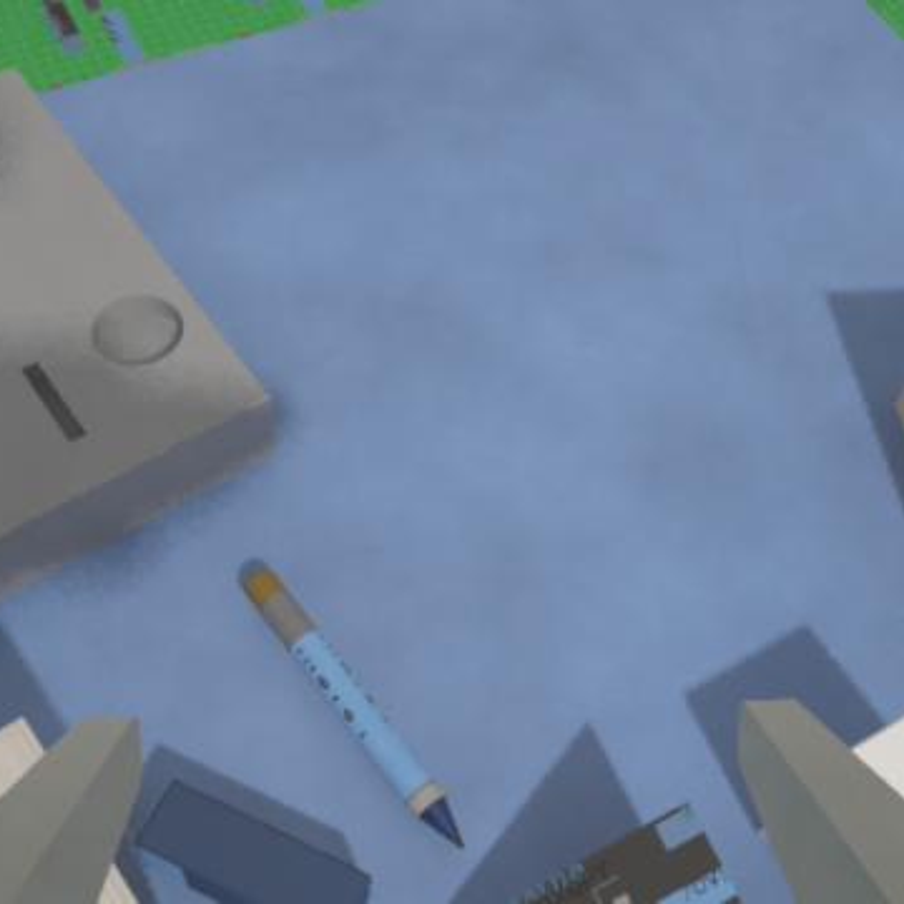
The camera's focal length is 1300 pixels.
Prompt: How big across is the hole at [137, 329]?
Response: 0.026 m.

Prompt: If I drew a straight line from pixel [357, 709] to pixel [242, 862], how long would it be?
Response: 0.049 m.

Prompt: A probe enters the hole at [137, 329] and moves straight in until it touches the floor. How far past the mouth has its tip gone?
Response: 0.008 m.

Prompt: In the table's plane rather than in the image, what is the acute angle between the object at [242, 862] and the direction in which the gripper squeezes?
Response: 26°.

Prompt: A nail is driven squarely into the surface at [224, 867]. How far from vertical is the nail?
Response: 1°.

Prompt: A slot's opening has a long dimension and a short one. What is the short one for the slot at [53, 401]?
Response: 0.005 m.

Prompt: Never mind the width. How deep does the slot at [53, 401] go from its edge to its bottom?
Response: 0.008 m.

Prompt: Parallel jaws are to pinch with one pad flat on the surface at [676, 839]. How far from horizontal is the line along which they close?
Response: 60°.

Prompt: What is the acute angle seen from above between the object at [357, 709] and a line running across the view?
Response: 52°.

